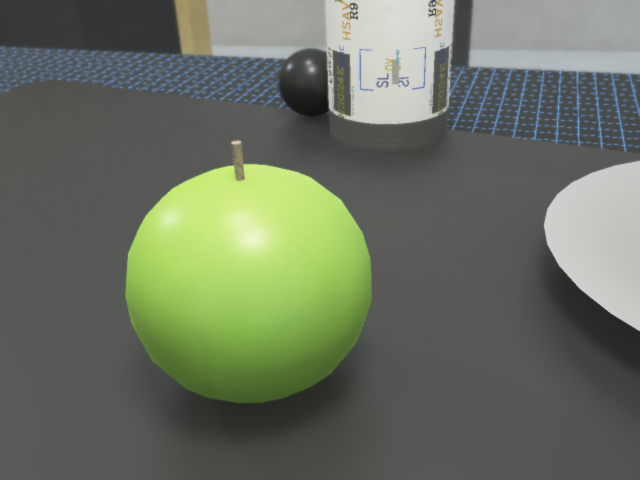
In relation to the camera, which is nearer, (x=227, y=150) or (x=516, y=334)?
(x=516, y=334)

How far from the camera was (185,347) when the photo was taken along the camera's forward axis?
164 mm

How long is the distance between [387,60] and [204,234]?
0.666 ft

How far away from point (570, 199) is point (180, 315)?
17.1cm

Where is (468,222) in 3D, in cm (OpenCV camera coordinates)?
(6.3, -0.7, 28.5)

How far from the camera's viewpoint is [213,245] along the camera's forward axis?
16.0 centimetres

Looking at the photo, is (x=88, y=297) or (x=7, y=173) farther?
(x=7, y=173)

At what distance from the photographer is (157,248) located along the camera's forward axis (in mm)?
167

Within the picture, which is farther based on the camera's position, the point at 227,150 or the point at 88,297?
the point at 227,150

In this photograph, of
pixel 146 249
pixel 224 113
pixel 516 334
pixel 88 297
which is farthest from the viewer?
pixel 224 113

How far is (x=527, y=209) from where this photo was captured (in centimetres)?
29.3

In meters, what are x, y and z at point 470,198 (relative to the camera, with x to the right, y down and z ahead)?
(0.068, -0.019, 0.305)

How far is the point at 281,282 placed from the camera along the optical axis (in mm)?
160

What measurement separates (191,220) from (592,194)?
0.176 metres

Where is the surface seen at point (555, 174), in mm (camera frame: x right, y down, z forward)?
(113, -31, 324)

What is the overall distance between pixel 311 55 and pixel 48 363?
242 millimetres

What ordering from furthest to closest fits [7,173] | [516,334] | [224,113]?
[224,113]
[7,173]
[516,334]

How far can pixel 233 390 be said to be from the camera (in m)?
0.170

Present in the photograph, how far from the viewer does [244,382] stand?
16.8cm

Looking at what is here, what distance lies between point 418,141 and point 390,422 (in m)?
0.204

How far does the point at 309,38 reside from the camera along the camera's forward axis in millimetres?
3868

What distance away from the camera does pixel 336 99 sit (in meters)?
0.362

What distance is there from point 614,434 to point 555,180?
0.538ft
